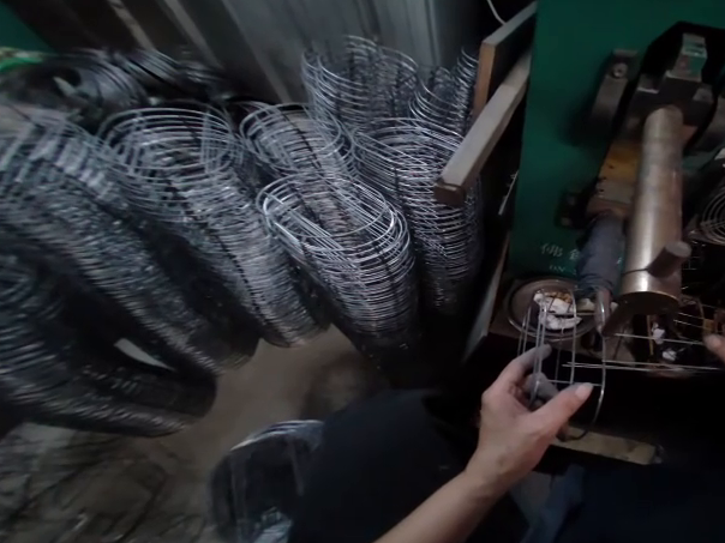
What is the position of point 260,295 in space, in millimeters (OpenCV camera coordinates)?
(-184, 64, 962)

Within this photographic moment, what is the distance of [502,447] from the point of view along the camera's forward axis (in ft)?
0.93

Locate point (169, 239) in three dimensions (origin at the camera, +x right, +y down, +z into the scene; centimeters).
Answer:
(-28.8, -7.4, 85.0)

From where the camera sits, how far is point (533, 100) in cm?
45.1

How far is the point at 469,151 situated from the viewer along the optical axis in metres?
0.38

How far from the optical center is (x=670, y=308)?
181mm

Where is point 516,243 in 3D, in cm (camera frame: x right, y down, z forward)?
(32.2, -8.4, 80.4)

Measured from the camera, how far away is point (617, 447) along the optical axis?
66.0cm

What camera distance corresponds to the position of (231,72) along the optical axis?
4.958 feet

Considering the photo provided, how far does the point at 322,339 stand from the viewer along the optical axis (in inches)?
47.44

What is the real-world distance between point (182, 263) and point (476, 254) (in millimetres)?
552

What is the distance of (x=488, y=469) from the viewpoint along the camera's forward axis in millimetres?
285

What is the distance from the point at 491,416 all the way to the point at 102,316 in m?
0.81

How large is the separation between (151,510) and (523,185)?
1.11 meters

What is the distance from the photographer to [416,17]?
100.4cm

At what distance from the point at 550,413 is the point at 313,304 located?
0.82 meters
